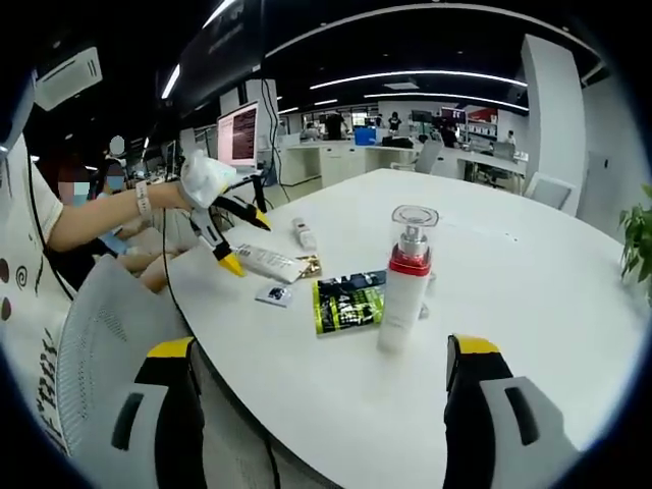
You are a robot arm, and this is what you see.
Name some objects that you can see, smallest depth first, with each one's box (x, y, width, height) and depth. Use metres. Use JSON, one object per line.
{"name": "small white bottle", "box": [378, 206, 61, 146], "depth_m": 0.170}
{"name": "green black packet", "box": [313, 270, 73, 64], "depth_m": 0.305}
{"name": "white squeeze tube", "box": [233, 244, 76, 40], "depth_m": 0.383}
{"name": "small white bottle", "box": [292, 218, 25, 34], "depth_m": 0.469}
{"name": "computer monitor", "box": [217, 101, 41, 66], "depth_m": 0.667}
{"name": "computer monitor", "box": [161, 141, 15, 35], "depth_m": 1.170}
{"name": "gray mesh chair", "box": [415, 140, 29, 34], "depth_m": 1.803}
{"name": "blue box", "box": [355, 127, 21, 19], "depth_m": 2.587}
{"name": "black television screen", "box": [412, 110, 21, 13], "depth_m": 4.451}

